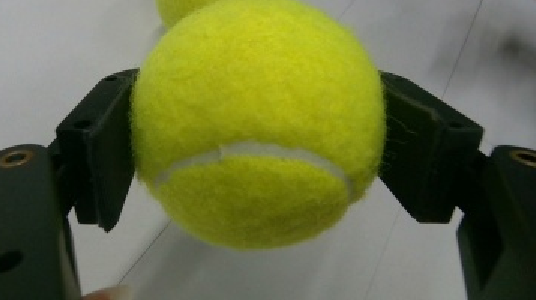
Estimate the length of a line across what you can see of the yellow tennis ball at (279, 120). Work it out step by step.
Actual span ≈ 6.3 cm
Edges: (133, 131), (383, 113)
Span in the image = √((383 - 133)² + (131 - 113)²) = 251 px
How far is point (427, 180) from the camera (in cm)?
8.1
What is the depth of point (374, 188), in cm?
18.0
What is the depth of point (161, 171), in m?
0.08
